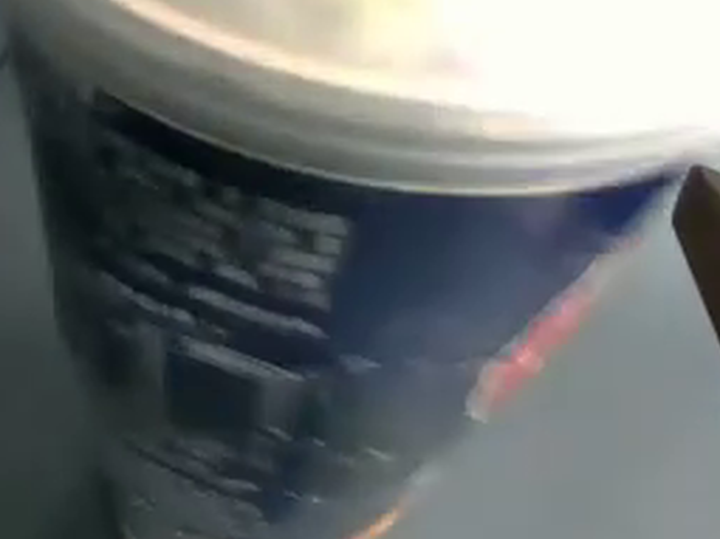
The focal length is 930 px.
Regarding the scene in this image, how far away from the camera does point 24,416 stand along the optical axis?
24.3cm

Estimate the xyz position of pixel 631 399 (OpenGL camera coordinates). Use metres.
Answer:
(0.075, -0.036, -0.271)

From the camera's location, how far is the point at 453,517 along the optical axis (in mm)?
247

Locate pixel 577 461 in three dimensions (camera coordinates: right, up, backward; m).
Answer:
(0.057, -0.052, -0.259)

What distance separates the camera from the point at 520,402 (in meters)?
0.266

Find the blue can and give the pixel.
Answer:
[258, 365]

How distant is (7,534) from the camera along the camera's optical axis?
0.228 m

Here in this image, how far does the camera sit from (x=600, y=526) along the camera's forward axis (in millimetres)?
251

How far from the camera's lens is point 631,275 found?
29.1 centimetres

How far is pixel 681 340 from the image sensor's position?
0.925ft

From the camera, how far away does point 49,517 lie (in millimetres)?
231
